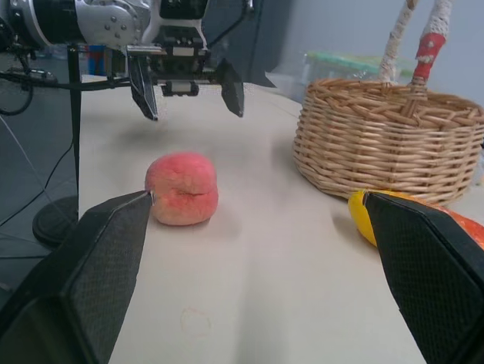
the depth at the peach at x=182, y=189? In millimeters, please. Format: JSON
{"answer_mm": 234}
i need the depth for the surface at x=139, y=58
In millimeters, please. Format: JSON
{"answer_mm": 265}
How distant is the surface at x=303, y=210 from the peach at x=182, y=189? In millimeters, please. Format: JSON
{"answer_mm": 128}
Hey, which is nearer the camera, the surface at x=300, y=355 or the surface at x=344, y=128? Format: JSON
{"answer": "surface at x=300, y=355"}
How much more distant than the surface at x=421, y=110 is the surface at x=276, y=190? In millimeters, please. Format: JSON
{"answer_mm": 63}
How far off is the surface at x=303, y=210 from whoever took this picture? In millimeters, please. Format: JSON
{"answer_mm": 302}
